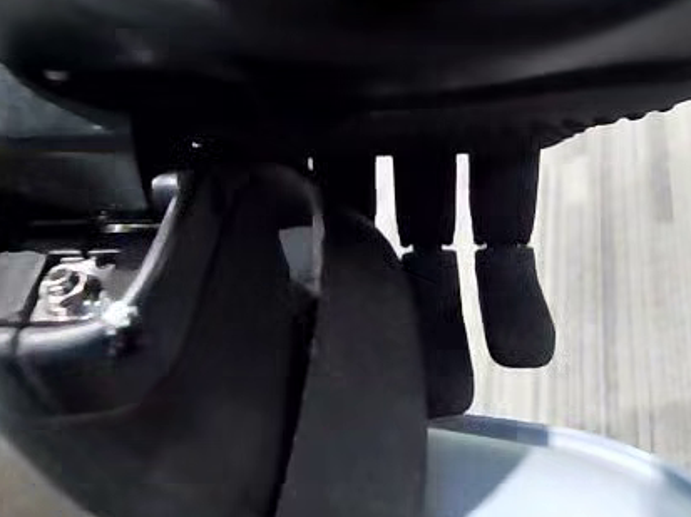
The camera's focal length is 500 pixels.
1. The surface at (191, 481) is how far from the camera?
0.059 m
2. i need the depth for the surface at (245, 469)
0.062 m
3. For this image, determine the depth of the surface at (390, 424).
0.070 m
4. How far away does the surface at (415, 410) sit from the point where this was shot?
0.072 m
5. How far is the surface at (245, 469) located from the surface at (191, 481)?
0.006 m
